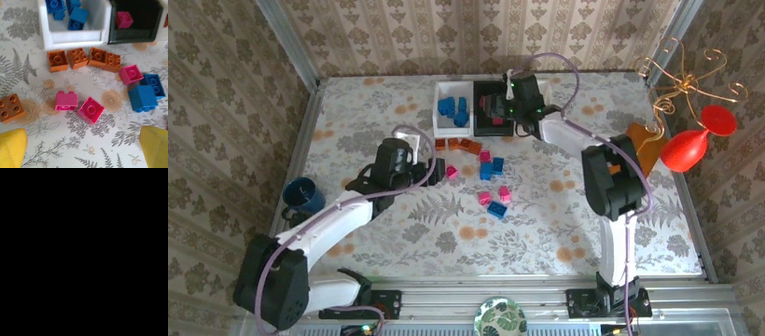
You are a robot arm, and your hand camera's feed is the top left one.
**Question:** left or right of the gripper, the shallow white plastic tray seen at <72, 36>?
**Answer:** left

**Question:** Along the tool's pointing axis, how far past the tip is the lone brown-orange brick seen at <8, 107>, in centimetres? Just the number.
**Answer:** 8.6

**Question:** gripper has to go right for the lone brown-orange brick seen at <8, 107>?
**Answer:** No.

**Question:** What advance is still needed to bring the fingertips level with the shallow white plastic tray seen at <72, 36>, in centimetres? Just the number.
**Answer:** 18.2

